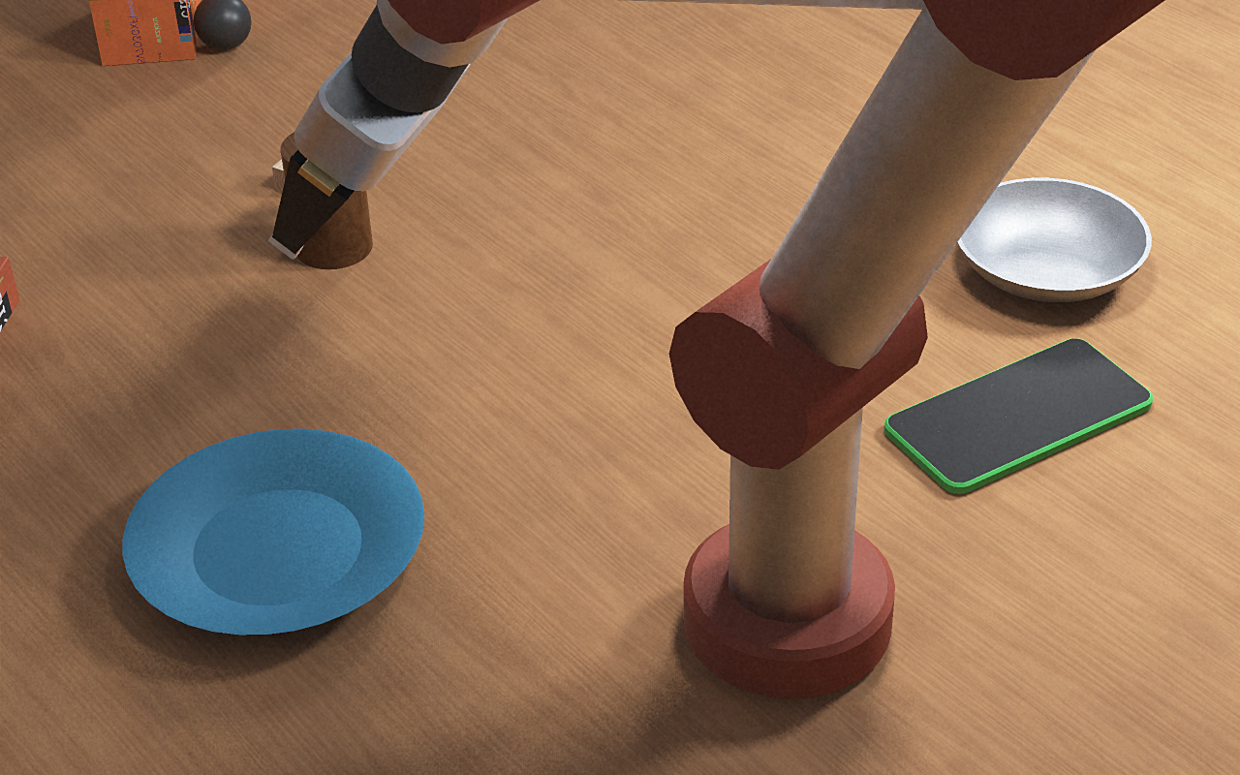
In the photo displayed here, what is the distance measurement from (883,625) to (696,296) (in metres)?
0.333

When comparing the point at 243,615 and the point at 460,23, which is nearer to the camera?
the point at 460,23

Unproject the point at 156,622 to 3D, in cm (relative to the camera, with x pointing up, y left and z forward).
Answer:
(-12.6, 24.8, 112.5)

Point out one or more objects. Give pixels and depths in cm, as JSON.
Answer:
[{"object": "plate", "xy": [273, 531], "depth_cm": 117.2}, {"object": "bowl", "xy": [1056, 240], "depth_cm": 136.9}]

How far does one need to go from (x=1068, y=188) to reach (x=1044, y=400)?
7.83 inches

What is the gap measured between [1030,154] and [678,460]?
40.2cm

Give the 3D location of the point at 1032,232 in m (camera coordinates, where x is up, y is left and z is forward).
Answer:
(0.101, -0.269, 1.375)

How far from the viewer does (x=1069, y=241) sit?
136.8cm

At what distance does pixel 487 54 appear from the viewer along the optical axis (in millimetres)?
1577

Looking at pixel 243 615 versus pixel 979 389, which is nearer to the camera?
pixel 243 615

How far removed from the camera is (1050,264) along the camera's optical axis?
4.426 ft

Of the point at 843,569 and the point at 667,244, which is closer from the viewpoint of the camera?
the point at 843,569

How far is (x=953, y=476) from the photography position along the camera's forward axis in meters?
1.189

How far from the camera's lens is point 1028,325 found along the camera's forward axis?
4.288 ft

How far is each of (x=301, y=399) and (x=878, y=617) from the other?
0.394 meters

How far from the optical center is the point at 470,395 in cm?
126.6

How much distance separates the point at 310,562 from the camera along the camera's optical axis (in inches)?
45.35

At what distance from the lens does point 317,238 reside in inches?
53.32
